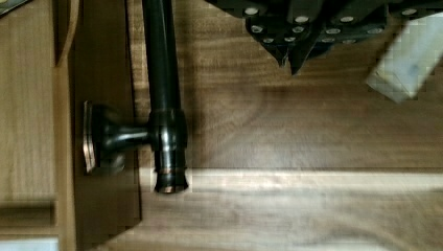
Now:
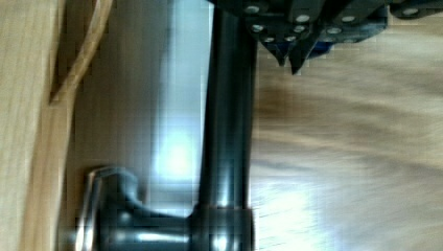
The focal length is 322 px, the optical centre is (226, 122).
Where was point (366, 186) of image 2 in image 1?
hidden
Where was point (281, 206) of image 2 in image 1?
hidden
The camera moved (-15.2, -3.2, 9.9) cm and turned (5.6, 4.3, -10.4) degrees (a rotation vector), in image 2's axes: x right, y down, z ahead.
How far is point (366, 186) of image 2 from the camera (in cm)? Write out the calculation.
Same point in image 1: hidden, so can't triangulate
Estimated depth ≈ 19.6 cm
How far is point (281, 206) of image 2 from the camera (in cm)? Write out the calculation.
Same point in image 1: hidden, so can't triangulate
Estimated depth ≈ 19.7 cm
